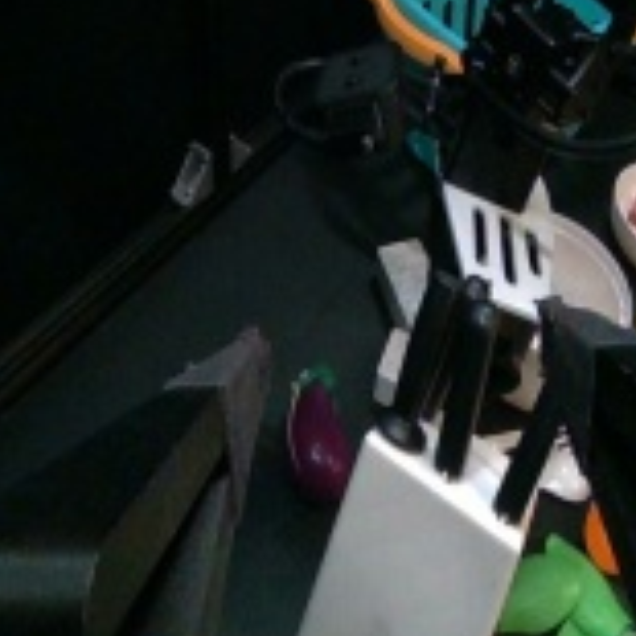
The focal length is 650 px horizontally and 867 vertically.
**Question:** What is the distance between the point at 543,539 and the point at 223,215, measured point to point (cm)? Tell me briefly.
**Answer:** The distance is about 29.2 cm.

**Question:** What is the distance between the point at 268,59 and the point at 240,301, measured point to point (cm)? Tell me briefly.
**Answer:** The distance is about 16.9 cm.

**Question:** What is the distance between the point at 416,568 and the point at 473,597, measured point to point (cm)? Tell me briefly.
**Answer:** The distance is about 2.3 cm.

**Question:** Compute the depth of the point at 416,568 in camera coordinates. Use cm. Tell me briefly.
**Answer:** Somewhere near 25.0 cm.

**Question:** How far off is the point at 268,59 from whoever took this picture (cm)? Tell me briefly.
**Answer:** 53.5 cm from the camera.

